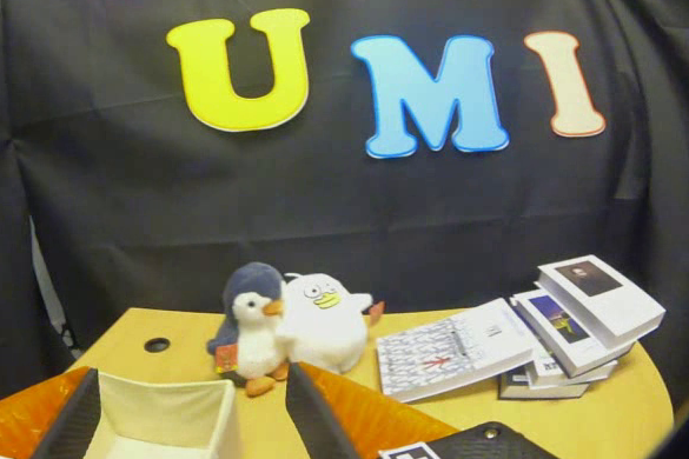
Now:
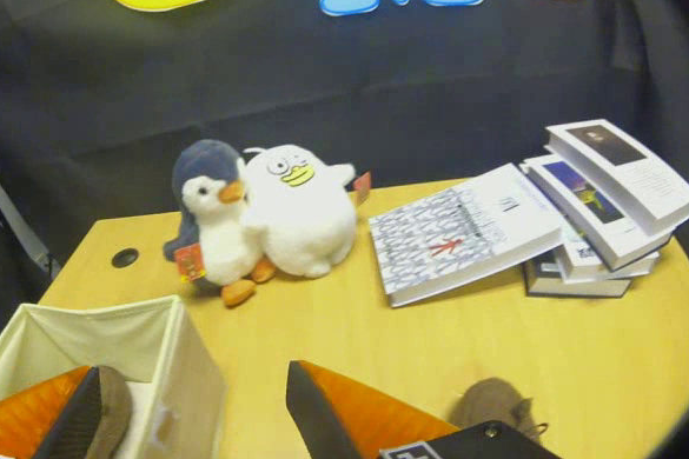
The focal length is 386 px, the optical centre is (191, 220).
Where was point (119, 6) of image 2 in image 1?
[193, 118]
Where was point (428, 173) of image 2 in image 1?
[431, 303]
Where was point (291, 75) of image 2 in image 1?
[330, 206]
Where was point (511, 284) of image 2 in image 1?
[486, 391]
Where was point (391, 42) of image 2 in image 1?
[420, 185]
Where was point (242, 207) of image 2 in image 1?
[277, 320]
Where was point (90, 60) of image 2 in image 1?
[158, 163]
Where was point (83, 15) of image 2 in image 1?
[159, 119]
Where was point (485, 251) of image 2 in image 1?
[468, 366]
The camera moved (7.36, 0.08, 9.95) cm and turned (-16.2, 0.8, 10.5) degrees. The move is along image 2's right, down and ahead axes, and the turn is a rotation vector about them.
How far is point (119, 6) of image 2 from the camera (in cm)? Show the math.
Same point in image 1: (193, 118)
Lens distortion: too large to triangulate
Depth ≈ 65.5 cm
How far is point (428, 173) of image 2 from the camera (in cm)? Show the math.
Same point in image 1: (431, 303)
Lens distortion: too large to triangulate
Depth ≈ 72.2 cm
